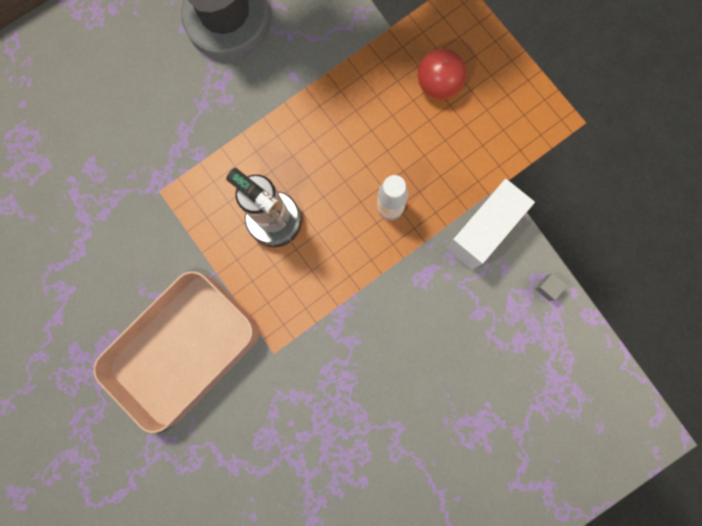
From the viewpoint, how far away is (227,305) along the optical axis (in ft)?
2.807

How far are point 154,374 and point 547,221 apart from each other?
1356 mm

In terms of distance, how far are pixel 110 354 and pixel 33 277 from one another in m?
0.190

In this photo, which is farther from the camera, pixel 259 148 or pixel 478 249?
pixel 259 148

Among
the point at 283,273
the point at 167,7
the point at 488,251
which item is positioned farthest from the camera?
the point at 167,7

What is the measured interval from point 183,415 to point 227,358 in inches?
4.06

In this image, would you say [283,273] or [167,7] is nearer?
[283,273]

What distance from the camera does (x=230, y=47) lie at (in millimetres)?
878

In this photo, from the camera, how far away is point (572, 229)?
177.2 centimetres

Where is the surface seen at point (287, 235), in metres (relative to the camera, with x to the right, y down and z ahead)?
(-0.096, -0.042, 0.835)

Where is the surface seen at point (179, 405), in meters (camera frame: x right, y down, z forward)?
(-0.261, 0.217, 0.837)

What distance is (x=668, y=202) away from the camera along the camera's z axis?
69.88 inches

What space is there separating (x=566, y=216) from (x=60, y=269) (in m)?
1.477

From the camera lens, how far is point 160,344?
85.0cm

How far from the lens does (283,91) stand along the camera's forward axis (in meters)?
0.903

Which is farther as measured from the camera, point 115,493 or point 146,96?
point 146,96

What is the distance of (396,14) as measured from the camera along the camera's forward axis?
188.6cm

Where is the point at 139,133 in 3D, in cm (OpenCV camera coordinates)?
(-34.6, -21.1, 90.0)

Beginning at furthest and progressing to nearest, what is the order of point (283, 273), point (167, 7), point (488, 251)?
1. point (167, 7)
2. point (283, 273)
3. point (488, 251)

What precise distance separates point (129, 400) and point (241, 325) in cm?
19.6

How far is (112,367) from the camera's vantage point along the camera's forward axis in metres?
0.848

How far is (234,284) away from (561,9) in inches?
63.81

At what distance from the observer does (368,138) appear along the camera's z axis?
88.8 cm
